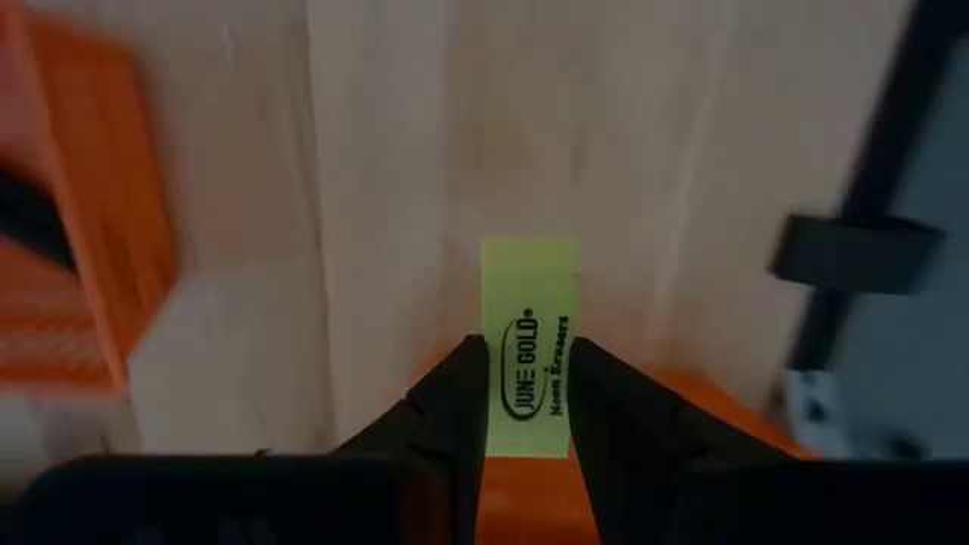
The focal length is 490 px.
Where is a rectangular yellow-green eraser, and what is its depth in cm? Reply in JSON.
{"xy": [530, 265], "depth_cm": 10.1}
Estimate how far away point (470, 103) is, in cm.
17.2
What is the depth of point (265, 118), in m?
0.17
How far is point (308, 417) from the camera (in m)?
0.23
